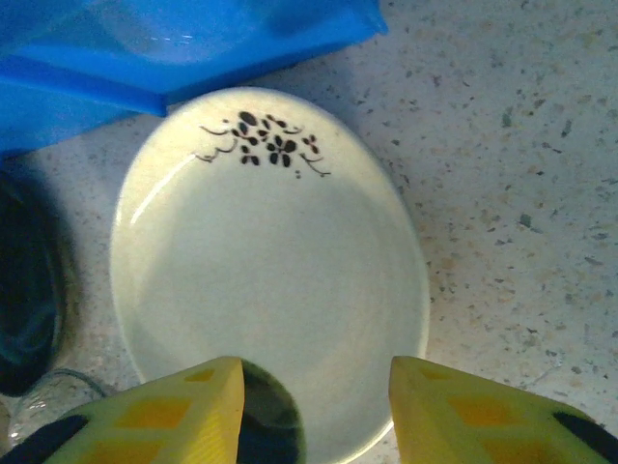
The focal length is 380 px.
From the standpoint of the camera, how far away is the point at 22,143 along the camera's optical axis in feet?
0.700

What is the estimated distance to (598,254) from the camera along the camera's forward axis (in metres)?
0.108

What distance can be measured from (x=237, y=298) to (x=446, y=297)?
91mm

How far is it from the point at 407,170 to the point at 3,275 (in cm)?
28.8

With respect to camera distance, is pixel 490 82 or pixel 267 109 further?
pixel 267 109

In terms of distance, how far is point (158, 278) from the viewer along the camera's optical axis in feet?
0.638

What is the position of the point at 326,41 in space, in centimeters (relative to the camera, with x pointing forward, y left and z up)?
(13.0, -0.6, 6.7)

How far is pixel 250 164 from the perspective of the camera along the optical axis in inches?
6.22

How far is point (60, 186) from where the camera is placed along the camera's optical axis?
22.9 cm

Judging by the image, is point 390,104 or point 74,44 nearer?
point 74,44

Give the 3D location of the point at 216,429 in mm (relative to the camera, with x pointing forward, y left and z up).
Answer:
(71, 18, -37)

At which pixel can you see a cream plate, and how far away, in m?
[269, 261], 0.162 m

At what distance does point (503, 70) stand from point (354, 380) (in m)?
0.120

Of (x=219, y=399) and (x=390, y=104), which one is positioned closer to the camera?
(x=219, y=399)

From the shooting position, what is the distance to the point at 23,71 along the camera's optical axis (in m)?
0.109

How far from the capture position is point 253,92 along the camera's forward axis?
0.137 metres

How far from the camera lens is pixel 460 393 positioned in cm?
7.0

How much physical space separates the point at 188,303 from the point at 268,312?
48 mm
